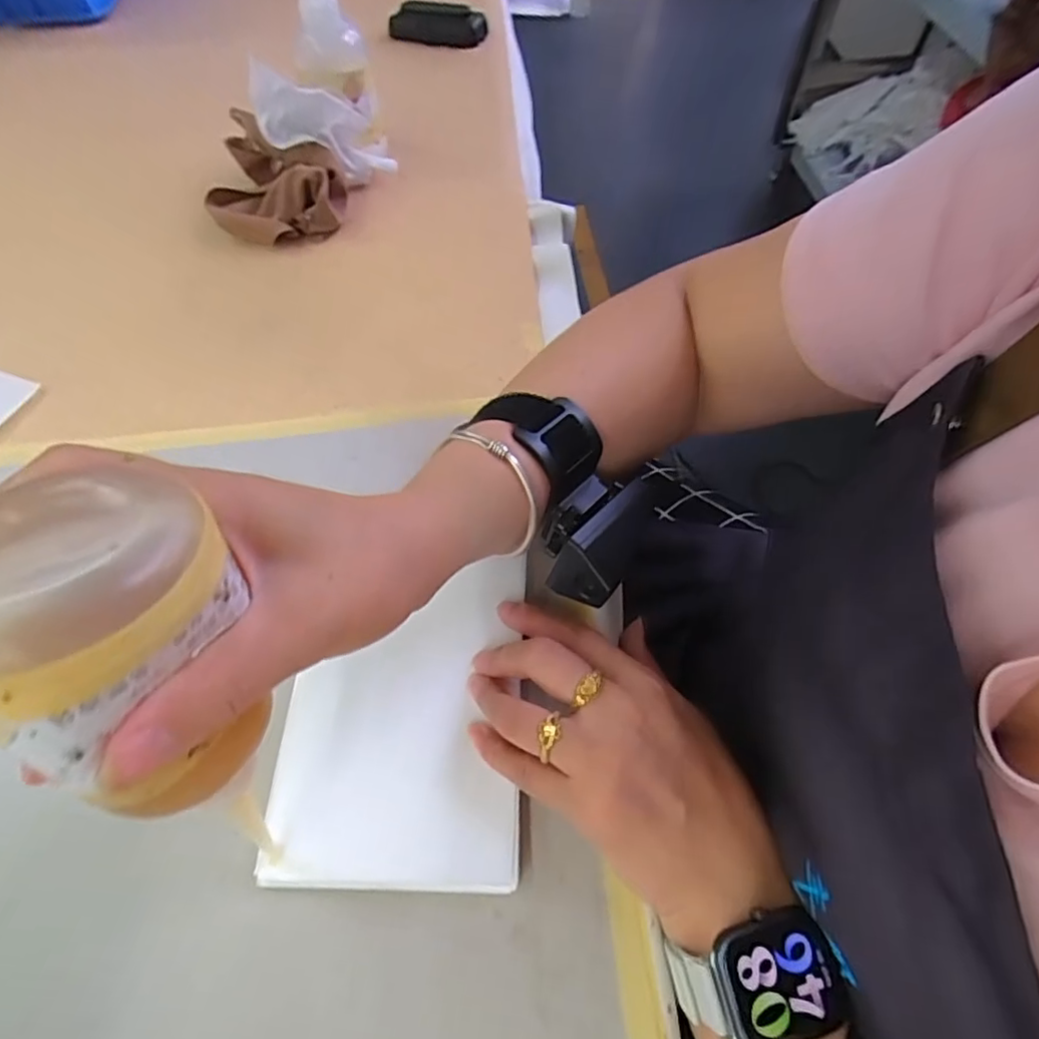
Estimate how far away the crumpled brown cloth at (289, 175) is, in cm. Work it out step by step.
Edge pixels: (210, 189), (341, 226)
Real span ≈ 10.9 cm
Span in pixels = √((341 − 210)² + (226 − 189)²) = 136 px
Focal length ≈ 600 px
Depth = focal length × real span ÷ span in pixels = 600 × 10.9 ÷ 136 = 48.1 cm
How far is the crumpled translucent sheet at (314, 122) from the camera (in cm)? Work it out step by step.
Edge pixels: (248, 93), (396, 163)
Real span ≈ 13.2 cm
Span in pixels = √((396 − 248)² + (163 − 93)²) = 164 px
Depth = focal length × real span ÷ span in pixels = 600 × 13.2 ÷ 164 = 48.3 cm
